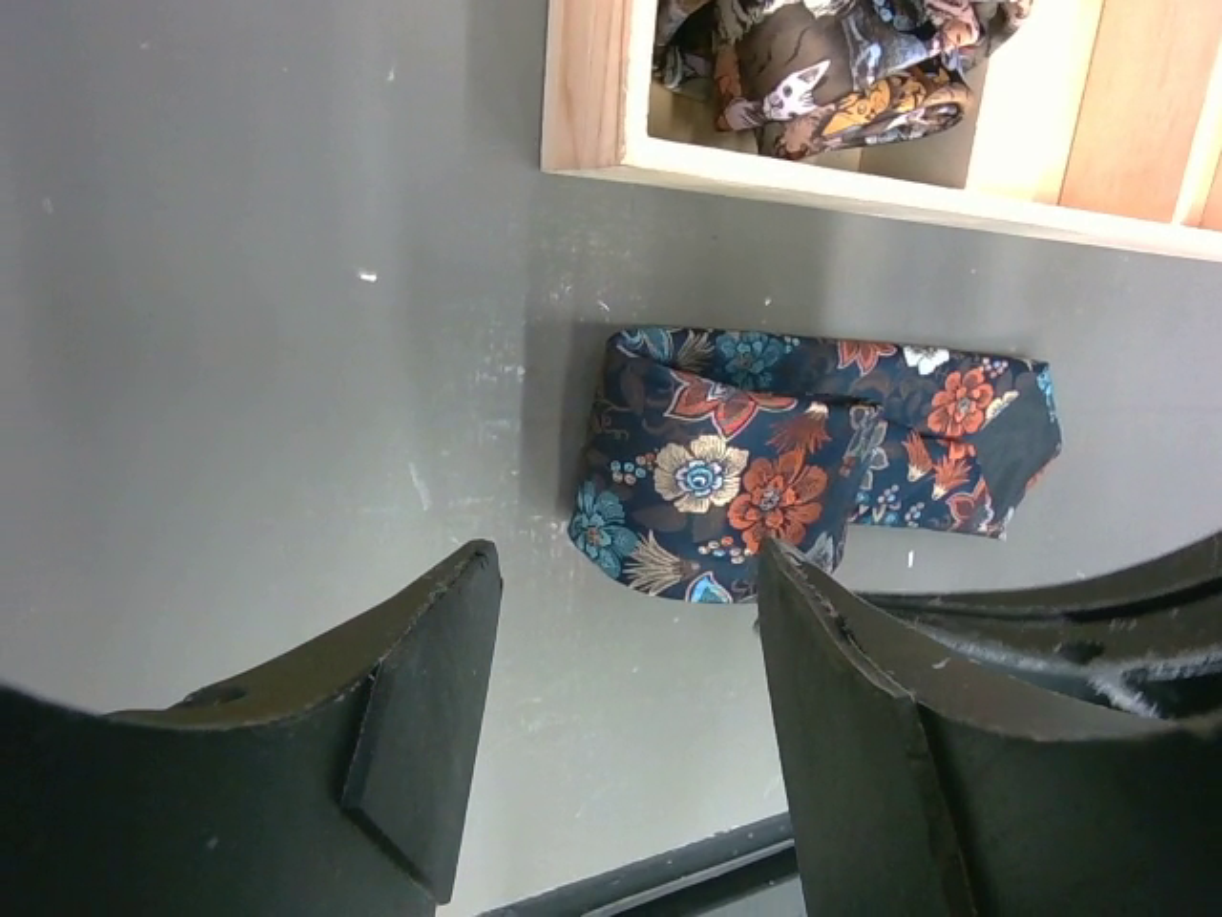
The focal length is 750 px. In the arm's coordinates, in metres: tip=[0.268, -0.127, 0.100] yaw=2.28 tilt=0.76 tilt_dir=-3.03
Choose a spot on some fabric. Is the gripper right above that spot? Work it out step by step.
Fabric: pixel (732, 440)
Going straight down, the gripper lands at: (491, 457)
Offset right in the picture ~ 0.050 m
Offset up in the picture ~ 0.010 m
Picture right, in the arm's axes = (cos(yaw), sin(yaw)) = (cos(2.28), sin(2.28)) = (-0.651, 0.759)
Picture up, in the arm's axes = (-sin(yaw), cos(yaw)) = (-0.759, -0.651)
Move = offset right * picture right + offset up * picture up = 0.050 * (-0.651, 0.759) + 0.010 * (-0.759, -0.651) = (-0.040, 0.031) m
New position = tip + move = (0.268, -0.127) + (-0.040, 0.031) = (0.228, -0.096) m
Distance to move = sqrt((-0.040)**2 + 0.031**2) = 0.051 m
Lined up (within 0.02 m)? 0.051 >= 0.02, so no
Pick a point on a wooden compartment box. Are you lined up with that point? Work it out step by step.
Wooden compartment box: pixel (1089, 142)
Going straight down, the gripper lands at: (491, 457)
Offset right in the picture ~ 0.241 m
Offset up in the picture ~ 0.099 m
Picture right, in the arm's axes = (cos(yaw), sin(yaw)) = (cos(2.28), sin(2.28)) = (-0.651, 0.759)
Picture up, in the arm's axes = (-sin(yaw), cos(yaw)) = (-0.759, -0.651)
Move = offset right * picture right + offset up * picture up = 0.241 * (-0.651, 0.759) + 0.099 * (-0.759, -0.651) = (-0.232, 0.118) m
New position = tip + move = (0.268, -0.127) + (-0.232, 0.118) = (0.036, -0.009) m
Distance to move = sqrt((-0.232)**2 + 0.118**2) = 0.260 m
Lined up (within 0.02 m)? 0.260 >= 0.02, so no
